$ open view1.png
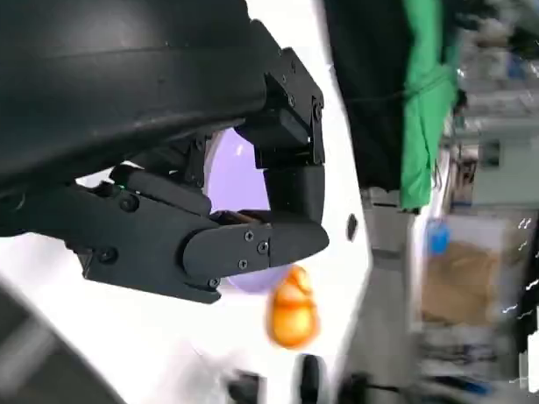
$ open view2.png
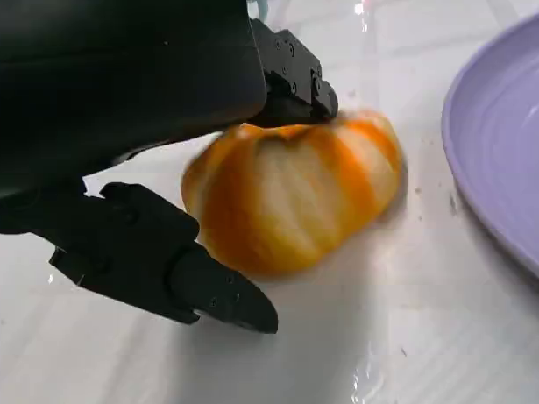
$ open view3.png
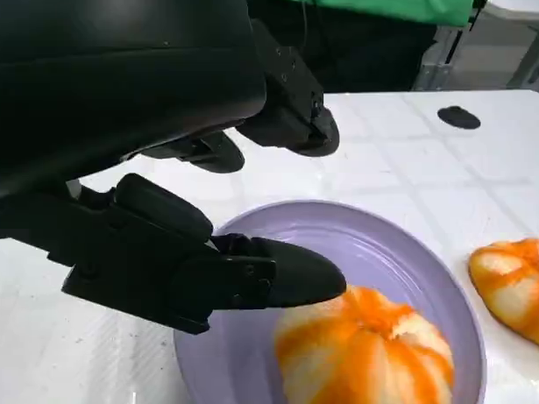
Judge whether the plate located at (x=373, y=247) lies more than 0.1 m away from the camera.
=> yes
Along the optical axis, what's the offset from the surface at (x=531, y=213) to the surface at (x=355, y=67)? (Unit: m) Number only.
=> 0.355
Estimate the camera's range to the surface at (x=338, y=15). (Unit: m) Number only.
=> 0.642
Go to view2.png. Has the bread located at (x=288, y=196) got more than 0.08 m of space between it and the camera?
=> yes
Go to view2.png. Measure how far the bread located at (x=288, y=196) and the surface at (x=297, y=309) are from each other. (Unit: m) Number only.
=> 0.048
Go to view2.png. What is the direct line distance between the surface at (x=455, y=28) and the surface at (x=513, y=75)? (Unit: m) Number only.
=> 0.088
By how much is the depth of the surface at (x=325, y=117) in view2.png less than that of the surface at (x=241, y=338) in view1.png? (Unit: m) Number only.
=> 0.227
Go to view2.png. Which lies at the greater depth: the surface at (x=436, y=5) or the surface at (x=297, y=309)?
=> surface at (x=436, y=5)
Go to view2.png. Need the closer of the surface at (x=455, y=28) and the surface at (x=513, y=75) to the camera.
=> surface at (x=513, y=75)
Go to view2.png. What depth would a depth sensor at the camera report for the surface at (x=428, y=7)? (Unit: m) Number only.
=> 0.276
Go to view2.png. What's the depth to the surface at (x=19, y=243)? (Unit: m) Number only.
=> 0.249
